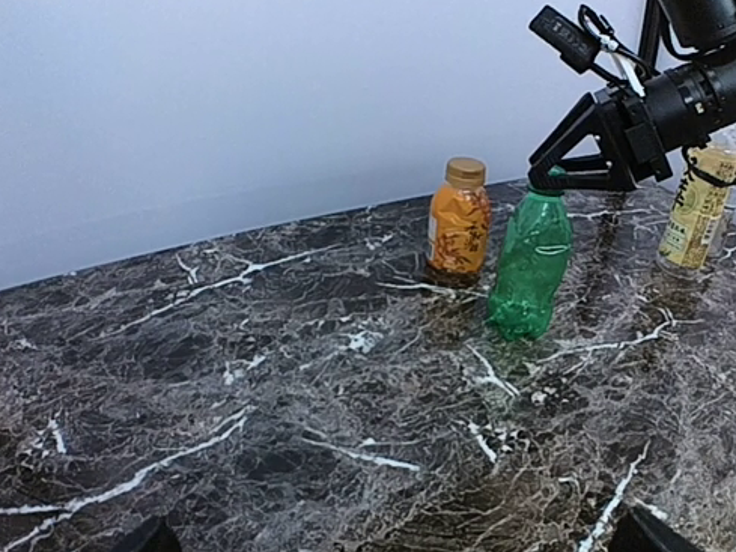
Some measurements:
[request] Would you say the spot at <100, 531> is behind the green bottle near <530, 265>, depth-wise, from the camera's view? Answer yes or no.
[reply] no
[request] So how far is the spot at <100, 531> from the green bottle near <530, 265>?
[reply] 37.8 cm
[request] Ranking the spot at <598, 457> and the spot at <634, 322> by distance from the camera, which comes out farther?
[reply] the spot at <634, 322>
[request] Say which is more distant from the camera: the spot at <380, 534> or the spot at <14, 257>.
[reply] the spot at <14, 257>
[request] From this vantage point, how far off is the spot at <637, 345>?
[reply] 45.1 cm
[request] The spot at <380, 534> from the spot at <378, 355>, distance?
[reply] 17.0 cm
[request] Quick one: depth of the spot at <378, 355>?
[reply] 43.4 cm
